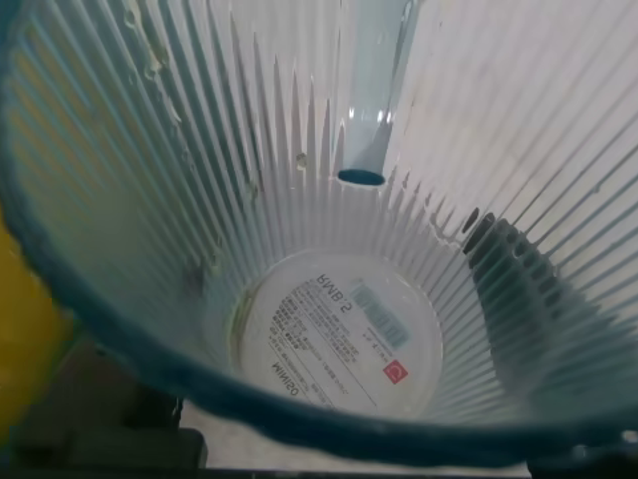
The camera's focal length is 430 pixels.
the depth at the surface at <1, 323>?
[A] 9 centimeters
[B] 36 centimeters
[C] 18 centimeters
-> C
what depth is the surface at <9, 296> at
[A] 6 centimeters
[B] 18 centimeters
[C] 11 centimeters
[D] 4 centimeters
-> B
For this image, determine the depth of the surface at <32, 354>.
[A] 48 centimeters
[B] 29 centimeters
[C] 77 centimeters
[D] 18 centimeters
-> D
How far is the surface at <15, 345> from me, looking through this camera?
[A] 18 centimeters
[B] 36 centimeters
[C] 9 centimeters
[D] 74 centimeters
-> A
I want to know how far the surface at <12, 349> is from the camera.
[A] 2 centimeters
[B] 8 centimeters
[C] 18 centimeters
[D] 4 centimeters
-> C
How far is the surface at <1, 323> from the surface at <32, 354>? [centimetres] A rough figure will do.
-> 2 centimeters
